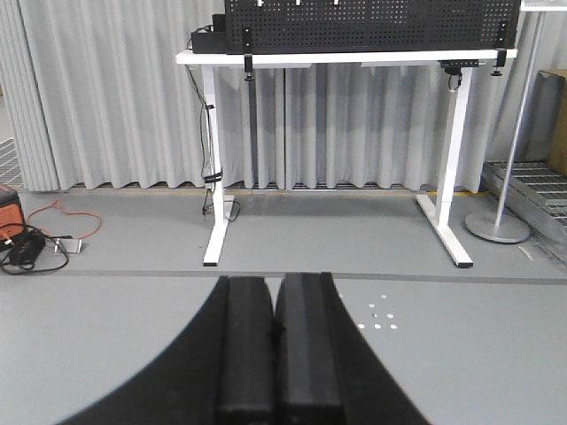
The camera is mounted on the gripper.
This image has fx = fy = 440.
> Point (460, 22) vs point (407, 192): is the first one nearer the camera? Yes or no?
Yes.
> Point (283, 365) vs point (83, 173): is the first one nearer the camera? Yes or no?
Yes.
> Point (385, 297) vs point (160, 259): is the first one nearer the camera? Yes or no?
Yes.
> What's the 3D distance point (407, 192) to point (83, 173)?
About 1.83 metres.
> Give an estimate of the distance between point (283, 365) and point (160, 259).
About 1.85 metres.
> Looking at this photo, what's the depth of point (396, 97)?
About 2.26 metres.
